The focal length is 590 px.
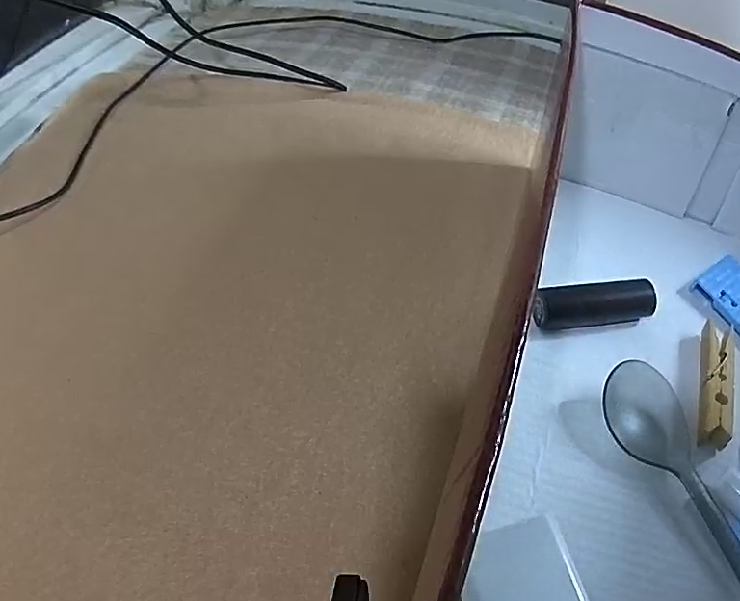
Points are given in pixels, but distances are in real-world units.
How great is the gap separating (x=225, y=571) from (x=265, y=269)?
130 mm

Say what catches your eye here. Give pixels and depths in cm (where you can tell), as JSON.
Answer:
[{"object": "grey spoon", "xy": [648, 411], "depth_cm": 19.3}, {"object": "white card", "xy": [537, 599], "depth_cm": 13.8}, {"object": "white-lined cardboard box", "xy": [503, 377]}]

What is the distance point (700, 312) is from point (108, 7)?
0.515 m

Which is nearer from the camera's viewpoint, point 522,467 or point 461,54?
point 522,467

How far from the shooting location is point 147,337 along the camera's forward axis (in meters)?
0.228

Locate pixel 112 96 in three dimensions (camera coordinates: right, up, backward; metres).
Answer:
(-0.179, 0.152, -0.375)

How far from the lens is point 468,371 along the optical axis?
0.711 feet

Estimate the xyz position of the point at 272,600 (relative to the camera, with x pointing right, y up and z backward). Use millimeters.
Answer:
(-31, -89, -159)

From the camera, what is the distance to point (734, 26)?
275 mm

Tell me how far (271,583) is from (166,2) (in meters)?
0.499

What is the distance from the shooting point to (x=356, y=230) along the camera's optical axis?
269mm

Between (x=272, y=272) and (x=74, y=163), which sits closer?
(x=272, y=272)

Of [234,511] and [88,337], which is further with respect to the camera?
[88,337]

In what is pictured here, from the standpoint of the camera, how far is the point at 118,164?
315mm

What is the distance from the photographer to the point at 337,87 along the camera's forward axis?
1.196 feet

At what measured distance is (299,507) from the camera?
0.180 metres

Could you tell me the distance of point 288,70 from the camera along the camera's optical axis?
15.24 inches

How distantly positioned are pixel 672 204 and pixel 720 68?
0.278ft
